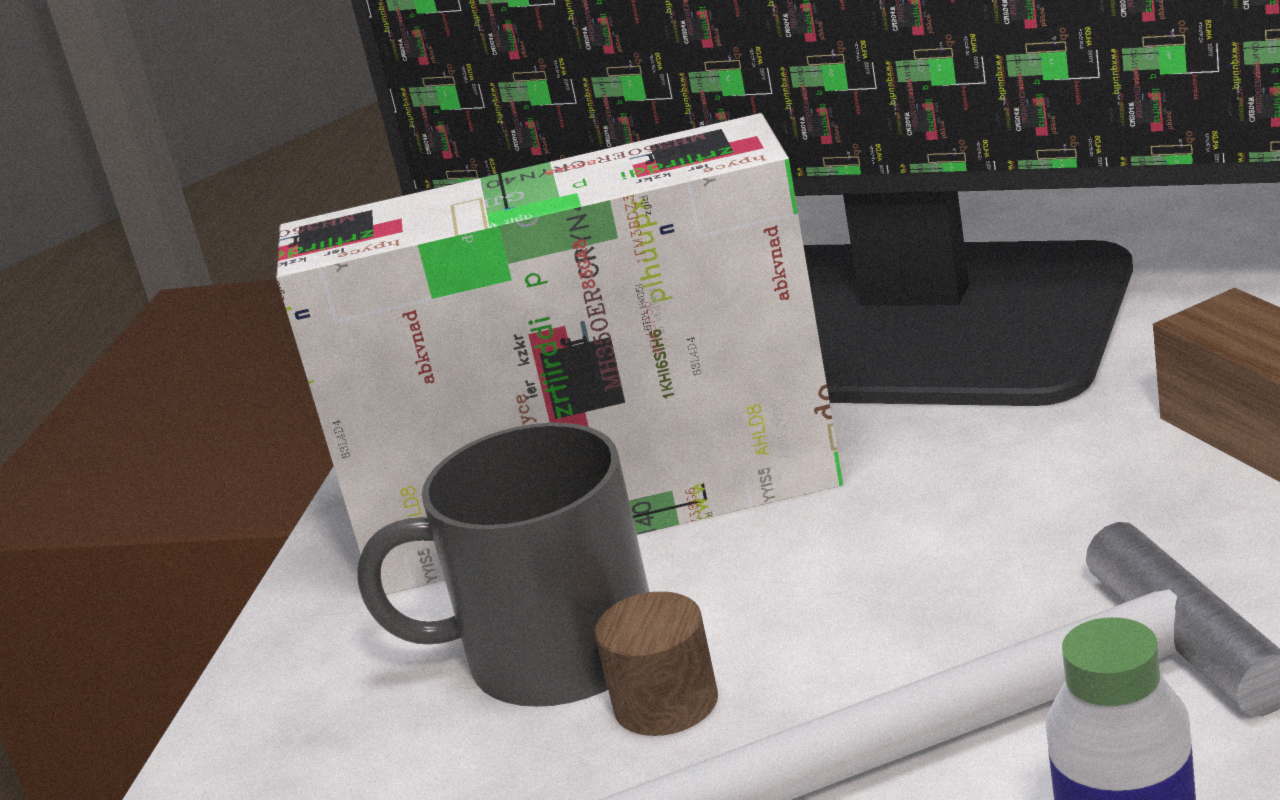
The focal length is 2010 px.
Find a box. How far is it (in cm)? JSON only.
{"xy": [571, 328], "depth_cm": 89.8}
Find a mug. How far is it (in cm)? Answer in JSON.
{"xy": [523, 568], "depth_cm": 81.2}
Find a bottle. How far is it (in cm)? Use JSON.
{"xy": [1117, 719], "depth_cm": 63.9}
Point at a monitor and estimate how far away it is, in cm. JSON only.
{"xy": [872, 141], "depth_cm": 103.2}
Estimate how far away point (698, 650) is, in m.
0.81
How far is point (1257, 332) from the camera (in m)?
0.90
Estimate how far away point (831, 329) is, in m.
1.08
